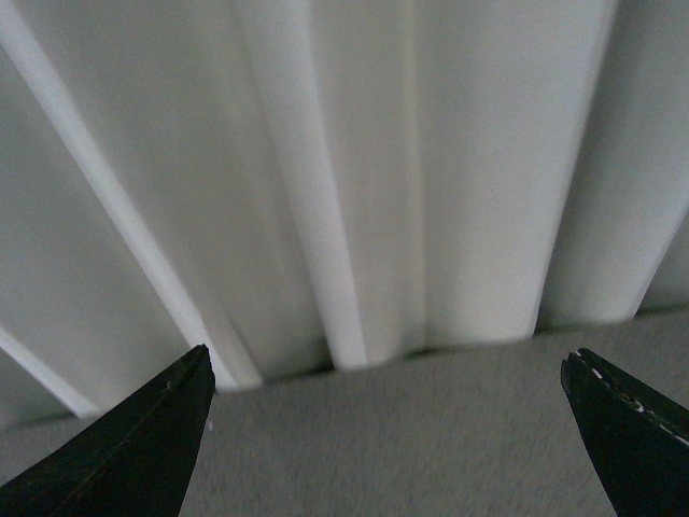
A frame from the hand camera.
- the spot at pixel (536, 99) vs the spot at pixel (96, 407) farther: The spot at pixel (96, 407).
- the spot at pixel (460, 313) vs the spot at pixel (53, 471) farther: The spot at pixel (460, 313).
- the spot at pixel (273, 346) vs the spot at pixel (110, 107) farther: The spot at pixel (273, 346).
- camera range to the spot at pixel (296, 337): 483 mm.
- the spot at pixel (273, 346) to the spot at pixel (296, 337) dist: 30 mm.
